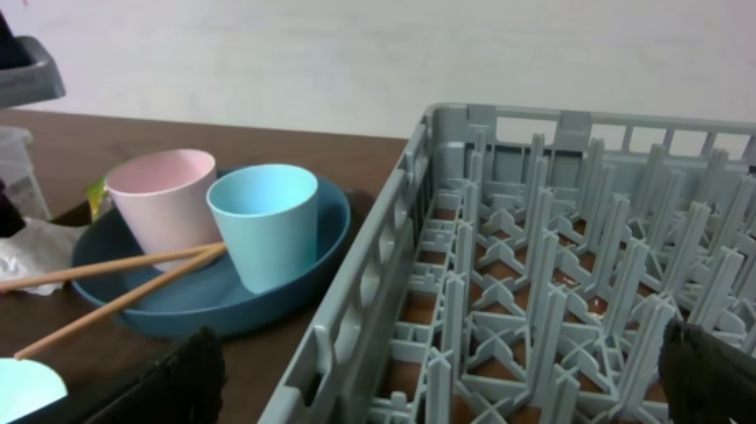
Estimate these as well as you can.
- depth of the bowl near (165, 318) (m): 0.269
- the bowl near (165, 318) lateral side: left
